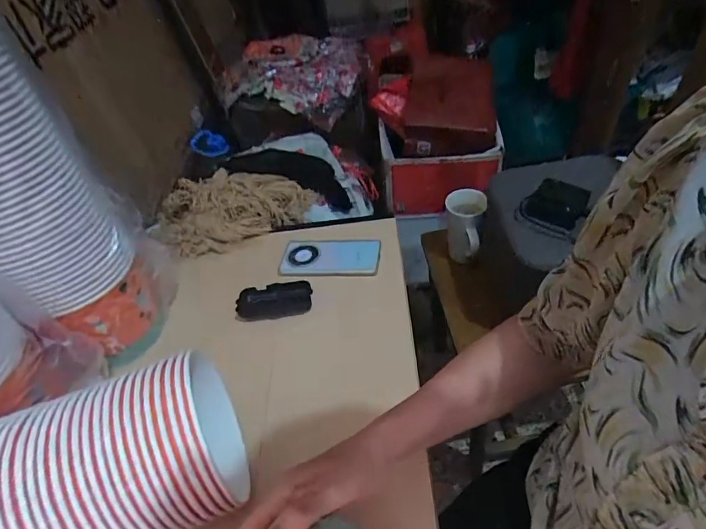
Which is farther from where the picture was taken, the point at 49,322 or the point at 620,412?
the point at 49,322

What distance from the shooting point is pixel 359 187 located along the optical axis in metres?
1.169

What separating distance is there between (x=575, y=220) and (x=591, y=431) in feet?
1.484

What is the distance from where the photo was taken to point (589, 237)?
0.325 meters

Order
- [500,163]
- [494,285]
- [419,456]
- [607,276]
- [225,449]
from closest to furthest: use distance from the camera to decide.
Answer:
[607,276] → [419,456] → [225,449] → [494,285] → [500,163]

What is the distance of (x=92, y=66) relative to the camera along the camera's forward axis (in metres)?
1.113

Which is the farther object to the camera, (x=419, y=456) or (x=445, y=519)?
(x=445, y=519)

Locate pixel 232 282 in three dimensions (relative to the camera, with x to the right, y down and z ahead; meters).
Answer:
(-0.204, 0.031, 0.780)

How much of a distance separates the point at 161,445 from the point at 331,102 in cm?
108.9

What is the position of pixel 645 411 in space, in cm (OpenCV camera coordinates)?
(18.1, 9.1, 25.6)

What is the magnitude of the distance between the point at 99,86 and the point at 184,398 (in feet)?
3.123

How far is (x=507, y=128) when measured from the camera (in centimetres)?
136.3

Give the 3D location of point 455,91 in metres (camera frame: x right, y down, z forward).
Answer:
(0.260, -0.439, 1.090)

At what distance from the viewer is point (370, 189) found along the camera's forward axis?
1.275 meters

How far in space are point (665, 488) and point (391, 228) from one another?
0.612m

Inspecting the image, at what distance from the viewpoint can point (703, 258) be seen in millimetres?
238

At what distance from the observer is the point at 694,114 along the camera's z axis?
252 millimetres

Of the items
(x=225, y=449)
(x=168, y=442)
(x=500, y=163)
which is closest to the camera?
(x=168, y=442)

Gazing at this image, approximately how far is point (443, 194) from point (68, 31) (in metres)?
0.996

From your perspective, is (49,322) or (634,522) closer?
(634,522)

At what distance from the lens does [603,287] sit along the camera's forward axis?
327 millimetres

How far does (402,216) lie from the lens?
137.2cm

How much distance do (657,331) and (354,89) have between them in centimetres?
132.0
